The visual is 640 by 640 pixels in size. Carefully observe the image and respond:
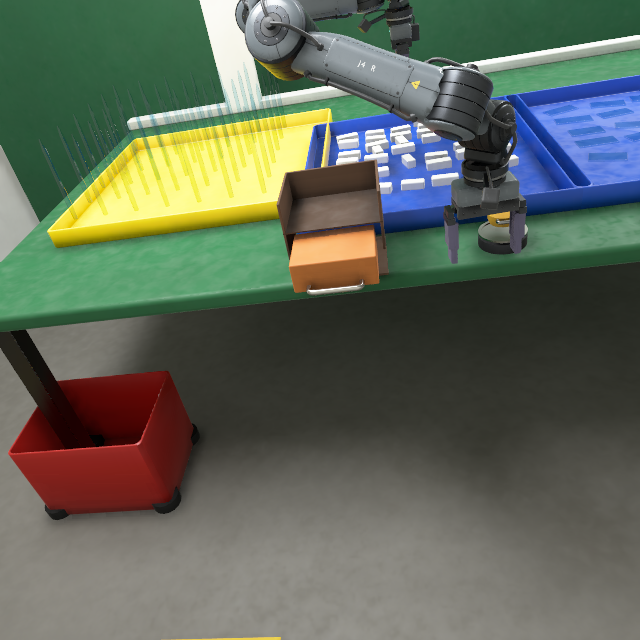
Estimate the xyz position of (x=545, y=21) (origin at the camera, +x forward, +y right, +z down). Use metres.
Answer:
(2.686, 1.084, -1.435)

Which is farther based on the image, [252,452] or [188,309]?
[252,452]

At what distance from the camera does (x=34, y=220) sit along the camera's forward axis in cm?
351.0

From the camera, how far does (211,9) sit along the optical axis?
237.3 centimetres

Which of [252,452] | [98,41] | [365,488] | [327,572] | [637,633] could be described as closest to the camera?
[637,633]

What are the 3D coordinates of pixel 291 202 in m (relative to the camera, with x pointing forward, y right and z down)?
(1.346, -0.069, -0.283)

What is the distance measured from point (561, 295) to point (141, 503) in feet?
5.80

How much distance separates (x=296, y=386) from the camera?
2.11 m

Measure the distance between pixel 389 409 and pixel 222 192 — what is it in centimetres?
92.6

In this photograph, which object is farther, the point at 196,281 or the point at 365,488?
the point at 365,488

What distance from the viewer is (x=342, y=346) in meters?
2.25

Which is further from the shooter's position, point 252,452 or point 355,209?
point 252,452

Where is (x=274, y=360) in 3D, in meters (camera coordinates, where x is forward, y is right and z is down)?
(2.254, -0.184, 0.163)

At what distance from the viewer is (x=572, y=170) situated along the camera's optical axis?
1470mm

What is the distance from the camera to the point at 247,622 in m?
1.42

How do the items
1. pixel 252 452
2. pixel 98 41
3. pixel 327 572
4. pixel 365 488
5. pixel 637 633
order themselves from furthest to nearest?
1. pixel 98 41
2. pixel 252 452
3. pixel 365 488
4. pixel 327 572
5. pixel 637 633

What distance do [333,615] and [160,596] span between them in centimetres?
48.2

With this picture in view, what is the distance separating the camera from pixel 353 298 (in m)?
2.52

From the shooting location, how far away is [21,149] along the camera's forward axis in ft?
10.51

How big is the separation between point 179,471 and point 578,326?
1.54m

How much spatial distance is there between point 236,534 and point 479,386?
3.107 ft

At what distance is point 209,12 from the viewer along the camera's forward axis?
2380 millimetres

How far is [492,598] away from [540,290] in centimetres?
135.2
